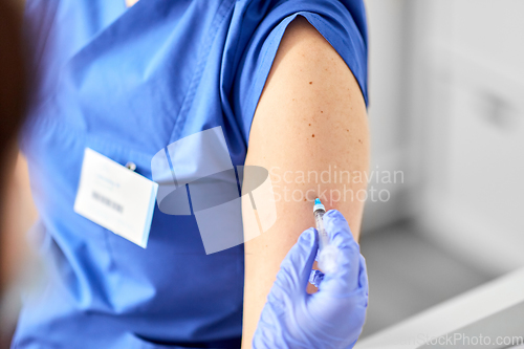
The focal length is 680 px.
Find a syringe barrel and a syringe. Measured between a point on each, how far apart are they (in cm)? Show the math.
Syringe barrel: pixel (321, 228), depth ≈ 57.2 cm
Syringe: pixel (324, 241), depth ≈ 56.8 cm
Offset in the image plane ≈ 1.0 cm
Depth offset = 57.2 − 56.8 = 0.4 cm
Distance = √(offset in the image plane² + depth offset²) = √(1.0² + 0.4²) = 1.1 cm
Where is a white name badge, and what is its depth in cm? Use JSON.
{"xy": [115, 197], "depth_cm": 68.7}
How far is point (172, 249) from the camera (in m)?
0.667
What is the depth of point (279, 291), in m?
0.559
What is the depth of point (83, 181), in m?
0.707
